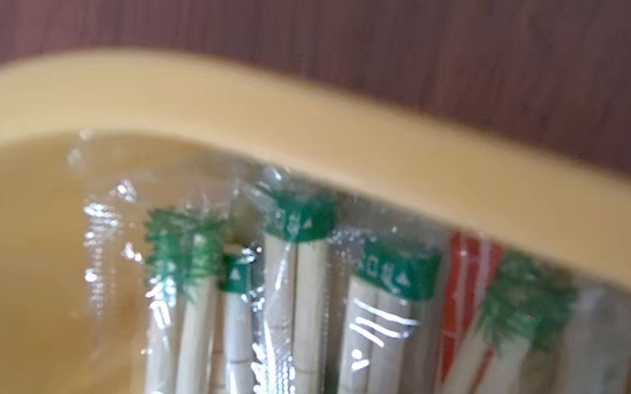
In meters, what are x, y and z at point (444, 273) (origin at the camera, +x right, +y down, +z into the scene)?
(0.022, 0.012, 0.088)

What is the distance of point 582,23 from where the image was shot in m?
0.086

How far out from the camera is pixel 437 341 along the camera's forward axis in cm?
8.7

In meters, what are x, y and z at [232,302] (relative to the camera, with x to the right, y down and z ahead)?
(-0.014, 0.017, 0.091)

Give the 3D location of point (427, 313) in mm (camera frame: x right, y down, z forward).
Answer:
(19, 19, 87)

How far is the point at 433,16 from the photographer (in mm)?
93

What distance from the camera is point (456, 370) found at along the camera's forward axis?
0.284 feet

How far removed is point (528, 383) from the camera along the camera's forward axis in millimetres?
86

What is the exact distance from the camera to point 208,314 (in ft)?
0.298

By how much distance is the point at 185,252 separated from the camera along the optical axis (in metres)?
0.090

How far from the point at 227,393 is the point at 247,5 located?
6.6cm

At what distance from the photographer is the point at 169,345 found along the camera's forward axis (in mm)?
91

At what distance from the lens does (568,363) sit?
8.4 centimetres
